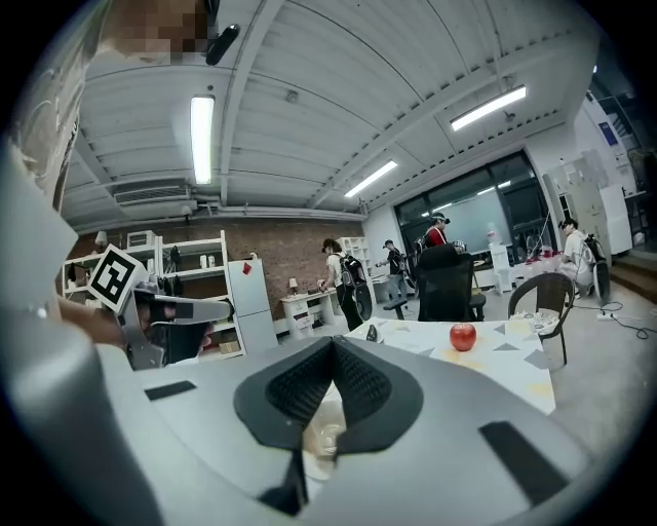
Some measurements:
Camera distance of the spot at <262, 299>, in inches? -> ~91.4 in
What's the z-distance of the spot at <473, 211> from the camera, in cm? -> ~265.3 cm
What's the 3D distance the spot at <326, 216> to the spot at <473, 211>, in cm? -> ~344.1 cm
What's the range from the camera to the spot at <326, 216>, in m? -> ~3.760 m
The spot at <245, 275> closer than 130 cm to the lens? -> no
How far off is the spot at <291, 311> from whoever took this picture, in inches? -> ~103.8 in
